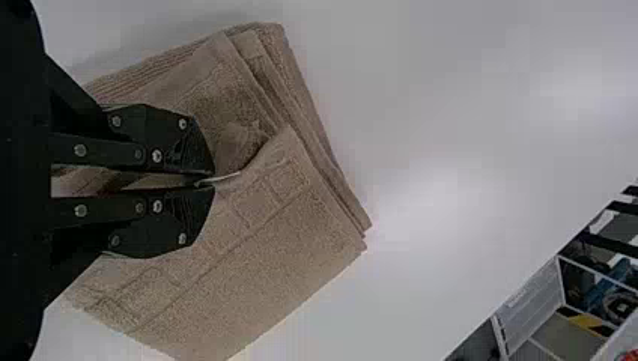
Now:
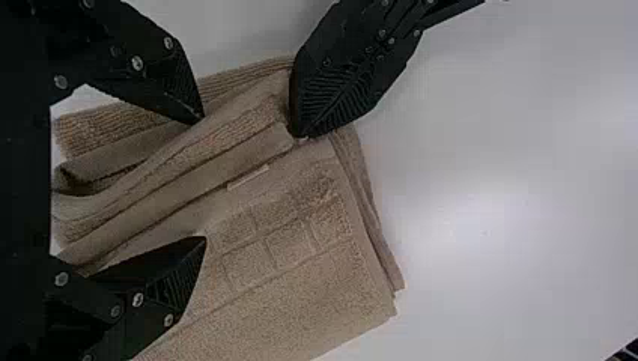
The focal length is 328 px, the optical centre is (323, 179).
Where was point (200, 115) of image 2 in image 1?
moved
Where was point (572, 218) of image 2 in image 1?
[488, 142]
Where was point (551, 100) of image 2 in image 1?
[454, 28]
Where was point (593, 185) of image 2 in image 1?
[502, 111]
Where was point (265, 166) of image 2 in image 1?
moved
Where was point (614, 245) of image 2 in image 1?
[527, 168]
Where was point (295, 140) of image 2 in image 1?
moved
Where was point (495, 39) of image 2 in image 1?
out of view
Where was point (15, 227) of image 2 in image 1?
on the gripper
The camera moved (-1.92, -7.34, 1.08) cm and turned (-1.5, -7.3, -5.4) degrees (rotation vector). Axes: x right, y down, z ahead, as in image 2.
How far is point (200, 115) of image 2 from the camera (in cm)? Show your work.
In image 1: it moved, so can't triangulate
Depth by eye ≈ 18.8 cm
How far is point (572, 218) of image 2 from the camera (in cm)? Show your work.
In image 1: (488, 142)
Lens distortion: small
With the camera's turn undone = (488, 142) rotated by (1.5, 7.3, 5.4) degrees = (548, 149)
Disparity in y = 149 − 218 = -69 px
Pixels from centre = 149 − 179 = -30 px
Depth = (focal length × move down − pixels from centre × move ahead) / disparity = (328 × (-7.34) − (-30) × 1.08) / (-69) = (-2407.52 − (-32.4)) / (-69) = -2375.12 / (-69) = 34.4 cm
